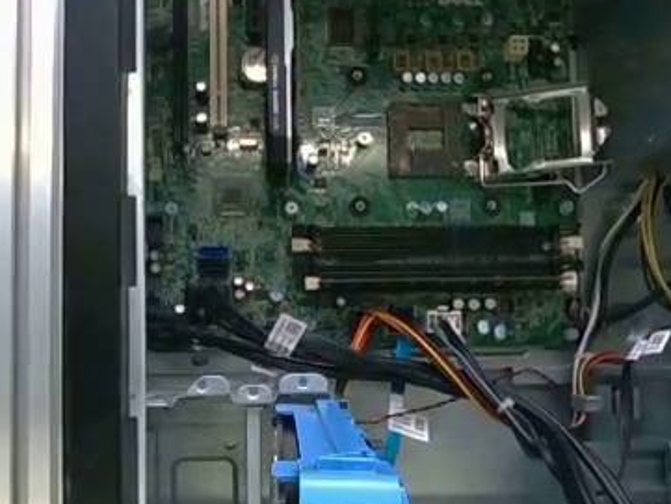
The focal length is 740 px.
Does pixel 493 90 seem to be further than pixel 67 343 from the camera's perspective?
Yes

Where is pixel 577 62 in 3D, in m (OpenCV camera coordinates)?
(0.141, -0.110, 0.451)

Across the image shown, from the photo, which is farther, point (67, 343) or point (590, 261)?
point (590, 261)

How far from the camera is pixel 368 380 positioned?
35.6 centimetres

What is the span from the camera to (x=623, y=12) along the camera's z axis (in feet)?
1.32

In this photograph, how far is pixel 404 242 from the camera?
1.354ft

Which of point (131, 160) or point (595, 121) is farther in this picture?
point (595, 121)

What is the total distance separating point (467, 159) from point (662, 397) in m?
0.17

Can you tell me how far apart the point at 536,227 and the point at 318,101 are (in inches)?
5.57

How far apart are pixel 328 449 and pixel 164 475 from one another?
0.28 metres

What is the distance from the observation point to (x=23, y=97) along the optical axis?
1.404ft

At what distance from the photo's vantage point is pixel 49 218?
418 millimetres

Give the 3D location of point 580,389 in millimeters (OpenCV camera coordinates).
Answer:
(131, 74, 397)

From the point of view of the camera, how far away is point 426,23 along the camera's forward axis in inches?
17.10

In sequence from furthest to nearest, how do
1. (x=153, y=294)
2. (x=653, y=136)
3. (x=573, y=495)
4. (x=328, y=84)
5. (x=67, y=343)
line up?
(x=328, y=84) → (x=153, y=294) → (x=653, y=136) → (x=573, y=495) → (x=67, y=343)

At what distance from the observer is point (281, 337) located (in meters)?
0.34

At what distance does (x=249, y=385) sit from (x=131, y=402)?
42 mm

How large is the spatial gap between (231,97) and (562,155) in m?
0.19

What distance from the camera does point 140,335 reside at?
0.815 feet

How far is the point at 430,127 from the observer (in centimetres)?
43.0

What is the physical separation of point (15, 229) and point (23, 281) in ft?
0.10

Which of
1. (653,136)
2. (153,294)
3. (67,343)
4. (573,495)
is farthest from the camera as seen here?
(153,294)

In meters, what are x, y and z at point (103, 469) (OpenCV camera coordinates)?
(-0.077, 0.072, 0.234)
